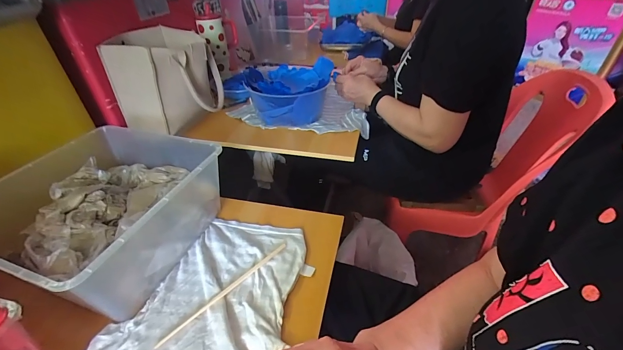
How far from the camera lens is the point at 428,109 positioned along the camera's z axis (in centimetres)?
61.0

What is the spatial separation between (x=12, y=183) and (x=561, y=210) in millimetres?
726

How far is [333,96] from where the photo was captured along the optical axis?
89.7 cm

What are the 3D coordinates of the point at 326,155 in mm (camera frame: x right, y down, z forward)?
(35, -46, 666)

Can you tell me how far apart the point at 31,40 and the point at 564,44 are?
2.782 metres

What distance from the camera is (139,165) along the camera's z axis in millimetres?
602

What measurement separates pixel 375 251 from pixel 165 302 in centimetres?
60.1

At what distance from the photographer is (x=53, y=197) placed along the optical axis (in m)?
0.506

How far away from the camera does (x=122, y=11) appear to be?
27.72 inches

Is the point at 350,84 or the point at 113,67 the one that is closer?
the point at 113,67

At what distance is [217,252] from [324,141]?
0.364 metres

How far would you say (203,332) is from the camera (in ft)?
1.302

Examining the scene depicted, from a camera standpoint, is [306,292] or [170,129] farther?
[170,129]

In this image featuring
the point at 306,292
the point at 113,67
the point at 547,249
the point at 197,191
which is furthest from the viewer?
the point at 113,67

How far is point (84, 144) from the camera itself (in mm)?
559

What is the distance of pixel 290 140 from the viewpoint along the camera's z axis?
2.328 ft

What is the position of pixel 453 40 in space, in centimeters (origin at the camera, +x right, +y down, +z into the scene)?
(30.2, -28.5, 61.0)

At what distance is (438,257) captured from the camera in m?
1.098

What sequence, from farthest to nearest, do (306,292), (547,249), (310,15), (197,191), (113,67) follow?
(310,15) → (113,67) → (197,191) → (306,292) → (547,249)

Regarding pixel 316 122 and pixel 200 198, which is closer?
pixel 200 198

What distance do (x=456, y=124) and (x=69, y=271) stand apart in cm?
72.4

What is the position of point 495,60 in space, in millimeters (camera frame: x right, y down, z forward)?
(398, -248, 623)

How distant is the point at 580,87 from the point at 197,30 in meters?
1.106
